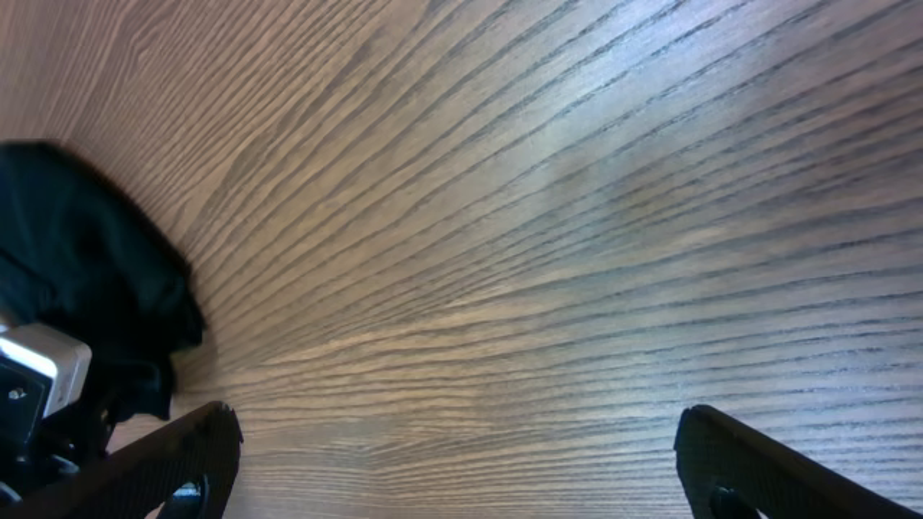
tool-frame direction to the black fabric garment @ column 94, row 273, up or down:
down
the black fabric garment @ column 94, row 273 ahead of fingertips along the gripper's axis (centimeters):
22.5
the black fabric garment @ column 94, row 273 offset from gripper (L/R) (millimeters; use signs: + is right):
-263
